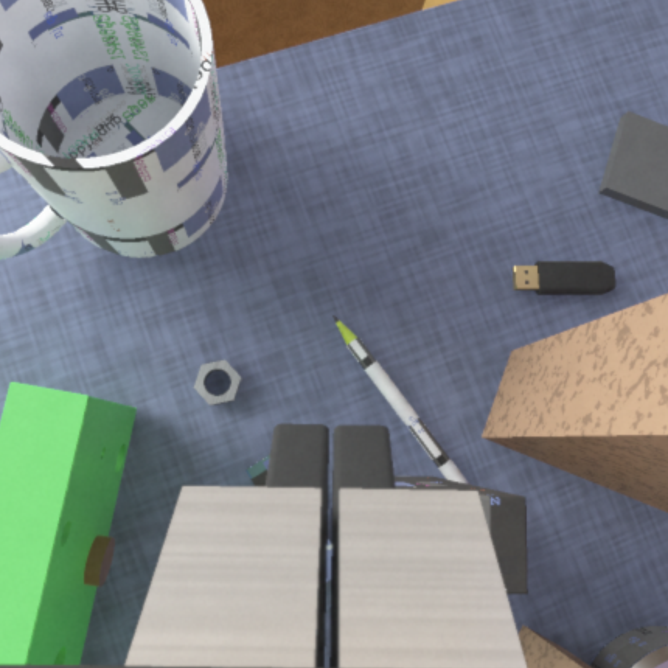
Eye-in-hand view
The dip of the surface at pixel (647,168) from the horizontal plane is 0 degrees.
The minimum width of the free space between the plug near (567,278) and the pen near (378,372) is 3.1 inches.
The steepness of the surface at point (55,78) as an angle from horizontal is 89 degrees.
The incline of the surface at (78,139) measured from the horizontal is 0 degrees.
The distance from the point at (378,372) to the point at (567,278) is 4.3 inches.
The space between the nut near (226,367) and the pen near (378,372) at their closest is 2.1 inches.
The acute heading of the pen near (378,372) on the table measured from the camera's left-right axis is 53 degrees.
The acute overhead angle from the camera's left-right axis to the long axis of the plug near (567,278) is 2 degrees.
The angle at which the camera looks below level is 79 degrees.
